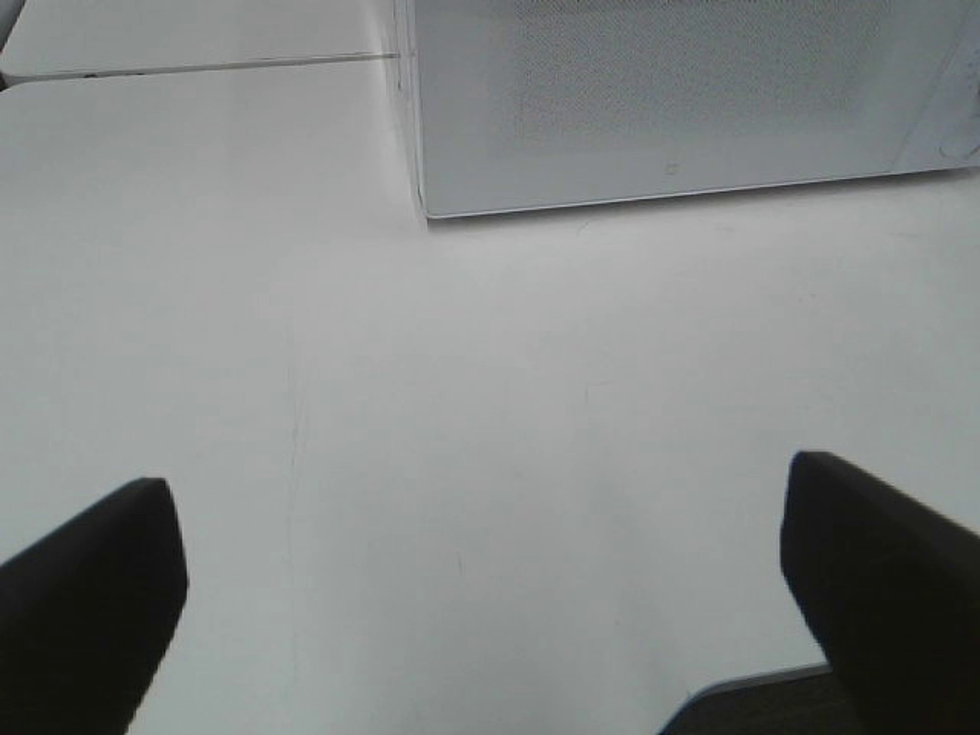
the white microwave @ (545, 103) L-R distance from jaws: 1.6 inches right
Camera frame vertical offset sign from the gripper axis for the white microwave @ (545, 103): up
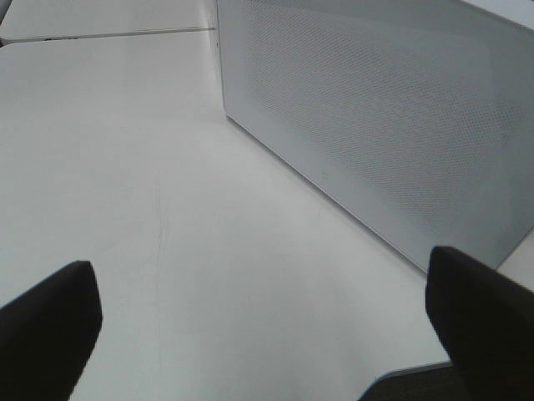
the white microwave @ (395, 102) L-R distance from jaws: 4.1 inches right
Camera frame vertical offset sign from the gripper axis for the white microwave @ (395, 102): up
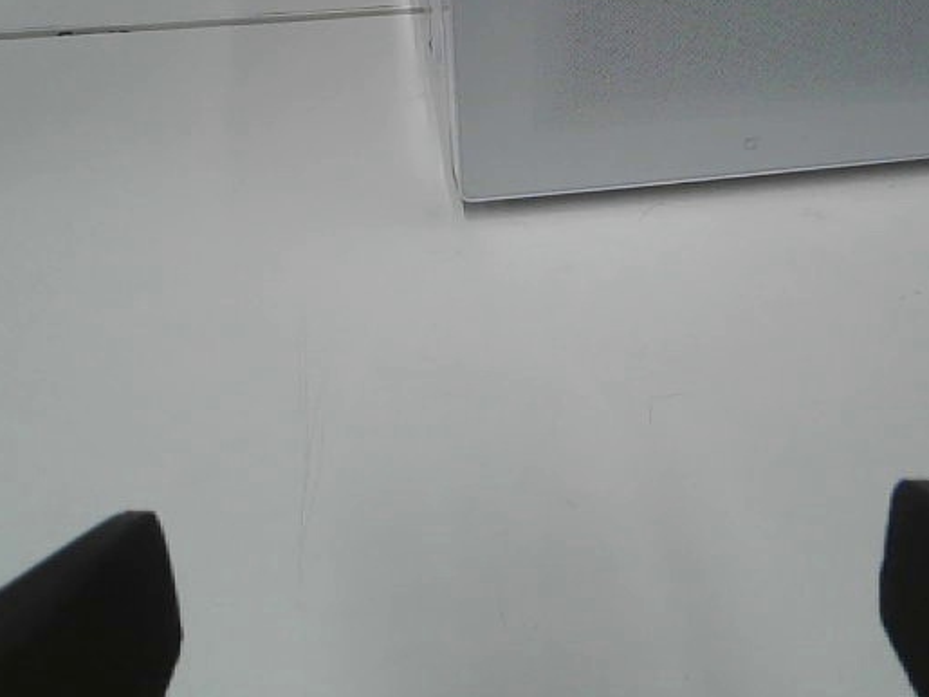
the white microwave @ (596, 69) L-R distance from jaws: 1.5 inches right
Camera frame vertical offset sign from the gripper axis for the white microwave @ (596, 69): up
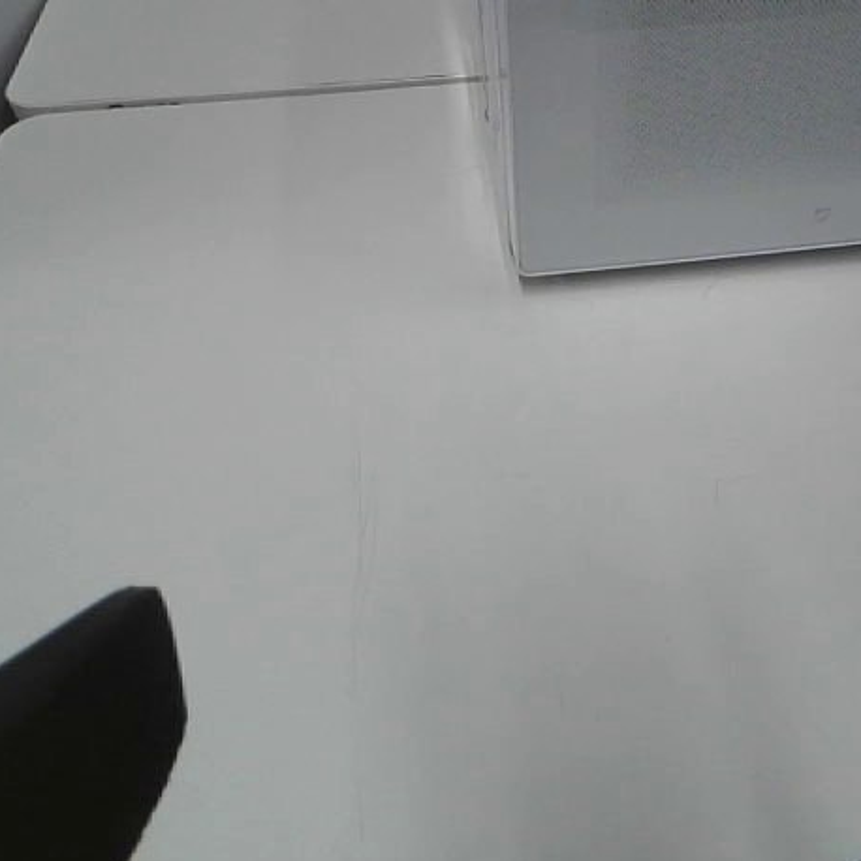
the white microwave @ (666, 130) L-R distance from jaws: 2.3 inches right
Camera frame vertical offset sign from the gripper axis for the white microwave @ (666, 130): up
